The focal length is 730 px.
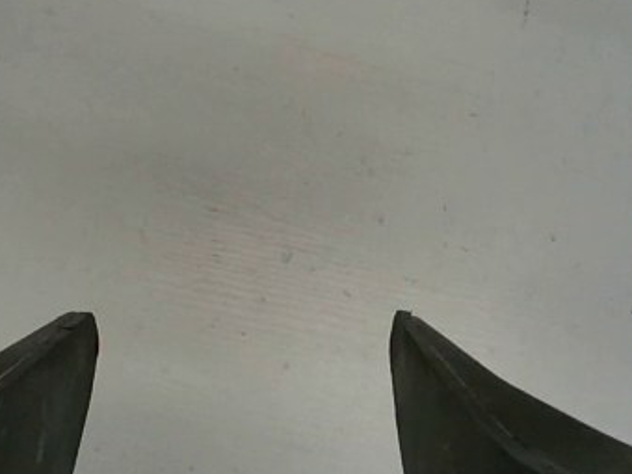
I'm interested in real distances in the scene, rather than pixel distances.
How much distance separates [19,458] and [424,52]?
0.969 ft

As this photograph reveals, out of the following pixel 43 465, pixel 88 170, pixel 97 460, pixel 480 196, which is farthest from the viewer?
pixel 480 196

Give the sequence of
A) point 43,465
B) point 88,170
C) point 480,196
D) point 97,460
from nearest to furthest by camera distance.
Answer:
1. point 43,465
2. point 97,460
3. point 88,170
4. point 480,196

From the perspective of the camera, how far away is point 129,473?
30.5cm

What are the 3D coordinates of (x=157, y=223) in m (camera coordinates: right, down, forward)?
(-0.072, -0.006, 0.325)

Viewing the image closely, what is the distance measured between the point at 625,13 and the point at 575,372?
7.09 inches

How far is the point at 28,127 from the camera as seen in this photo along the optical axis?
324 millimetres

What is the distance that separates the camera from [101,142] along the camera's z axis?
0.328m

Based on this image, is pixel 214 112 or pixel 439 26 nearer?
pixel 214 112

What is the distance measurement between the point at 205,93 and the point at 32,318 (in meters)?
0.128

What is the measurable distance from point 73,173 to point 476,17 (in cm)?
20.7

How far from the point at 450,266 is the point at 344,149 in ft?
0.239

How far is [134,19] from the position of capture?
0.339 m

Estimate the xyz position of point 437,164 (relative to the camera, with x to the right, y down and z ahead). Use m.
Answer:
(0.057, -0.034, 0.347)

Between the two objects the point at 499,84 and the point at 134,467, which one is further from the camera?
the point at 499,84

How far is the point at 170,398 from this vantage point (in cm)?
31.3

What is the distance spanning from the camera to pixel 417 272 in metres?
0.337

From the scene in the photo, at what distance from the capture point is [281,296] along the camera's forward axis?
32.7 cm

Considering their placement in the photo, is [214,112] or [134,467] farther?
[214,112]

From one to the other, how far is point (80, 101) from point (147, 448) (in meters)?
0.159

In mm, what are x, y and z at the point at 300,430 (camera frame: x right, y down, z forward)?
(-7, 85, 318)

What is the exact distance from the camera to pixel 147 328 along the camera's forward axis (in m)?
0.317

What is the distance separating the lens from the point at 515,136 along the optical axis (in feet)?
1.162
